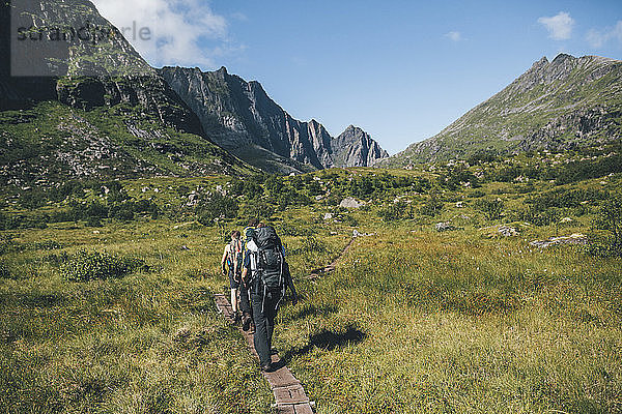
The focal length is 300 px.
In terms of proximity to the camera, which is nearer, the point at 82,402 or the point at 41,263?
the point at 82,402

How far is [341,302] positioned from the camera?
9.76 meters

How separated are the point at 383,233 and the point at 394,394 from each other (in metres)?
22.5

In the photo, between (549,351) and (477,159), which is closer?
(549,351)

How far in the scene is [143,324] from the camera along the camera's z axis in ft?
26.2

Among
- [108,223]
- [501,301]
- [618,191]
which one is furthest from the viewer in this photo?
[108,223]

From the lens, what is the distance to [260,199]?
4325cm

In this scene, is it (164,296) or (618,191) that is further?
(618,191)

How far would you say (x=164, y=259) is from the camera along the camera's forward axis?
55.8 feet

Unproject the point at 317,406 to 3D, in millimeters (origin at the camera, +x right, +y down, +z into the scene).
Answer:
(111, 3298, 4930)

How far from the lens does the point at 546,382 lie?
496cm

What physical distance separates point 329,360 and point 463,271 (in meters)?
7.48

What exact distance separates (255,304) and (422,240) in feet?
55.4

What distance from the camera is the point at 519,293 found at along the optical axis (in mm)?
9117

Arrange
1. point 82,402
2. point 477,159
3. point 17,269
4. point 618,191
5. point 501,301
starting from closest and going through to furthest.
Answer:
point 82,402 < point 501,301 < point 17,269 < point 618,191 < point 477,159

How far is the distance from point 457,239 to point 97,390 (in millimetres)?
20106

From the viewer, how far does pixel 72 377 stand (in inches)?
215

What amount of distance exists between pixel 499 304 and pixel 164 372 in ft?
28.5

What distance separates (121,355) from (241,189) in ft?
136

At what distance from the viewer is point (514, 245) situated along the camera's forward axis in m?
15.3

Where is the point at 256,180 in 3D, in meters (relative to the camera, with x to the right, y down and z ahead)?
(-9.06, -4.40, 49.69)

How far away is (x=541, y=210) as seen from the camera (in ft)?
79.9

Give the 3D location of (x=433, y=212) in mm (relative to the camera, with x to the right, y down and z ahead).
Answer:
(12913, 599, 31359)
